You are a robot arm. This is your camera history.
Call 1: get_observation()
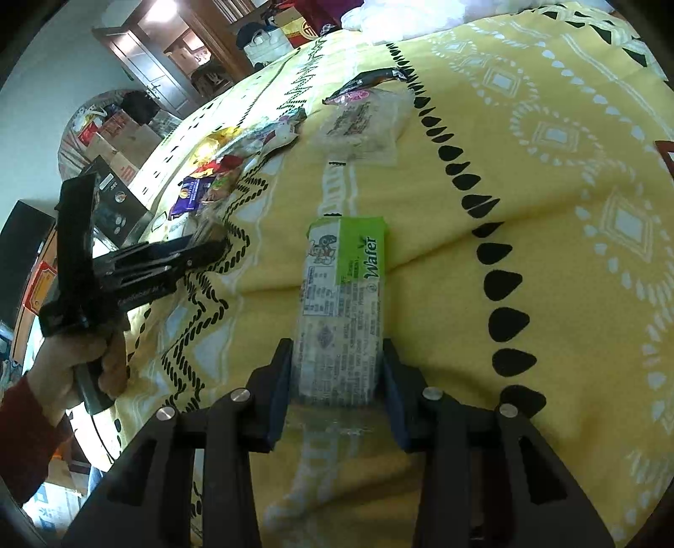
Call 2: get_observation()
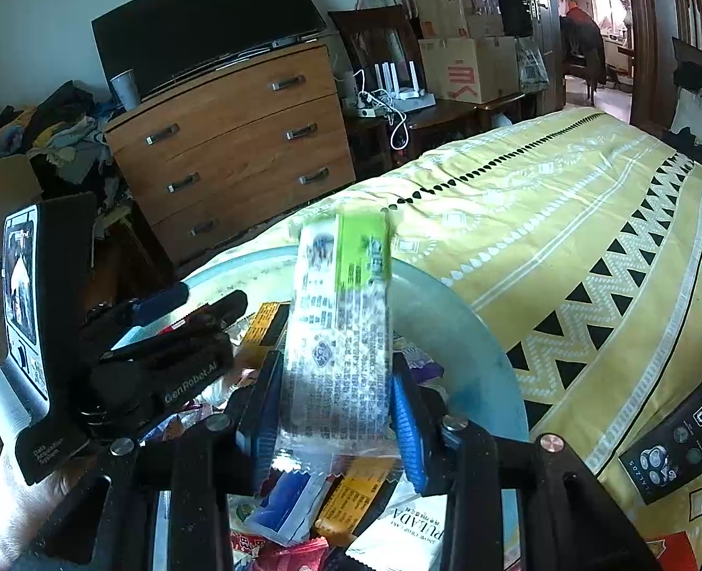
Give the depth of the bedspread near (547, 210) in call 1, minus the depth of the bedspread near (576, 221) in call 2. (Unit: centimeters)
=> -33.4 centimetres.
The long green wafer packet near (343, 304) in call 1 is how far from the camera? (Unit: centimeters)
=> 11.2 centimetres.
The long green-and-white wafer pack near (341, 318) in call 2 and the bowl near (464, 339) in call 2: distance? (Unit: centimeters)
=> 12.5 centimetres.
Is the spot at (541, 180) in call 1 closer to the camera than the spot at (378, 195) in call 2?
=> Yes.
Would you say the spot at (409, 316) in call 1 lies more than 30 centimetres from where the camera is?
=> No.
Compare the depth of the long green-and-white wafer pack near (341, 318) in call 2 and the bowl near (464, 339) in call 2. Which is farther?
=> The bowl.
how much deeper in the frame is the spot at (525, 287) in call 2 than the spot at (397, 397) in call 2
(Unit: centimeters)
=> 27.4 centimetres.
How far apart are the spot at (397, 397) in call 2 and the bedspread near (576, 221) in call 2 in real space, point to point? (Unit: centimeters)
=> 50.2 centimetres.
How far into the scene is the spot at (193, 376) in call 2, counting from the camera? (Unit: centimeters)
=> 12.3 centimetres.
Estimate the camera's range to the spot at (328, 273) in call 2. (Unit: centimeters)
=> 12.3 centimetres.
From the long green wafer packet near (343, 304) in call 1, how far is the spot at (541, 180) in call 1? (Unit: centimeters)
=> 13.1 centimetres.
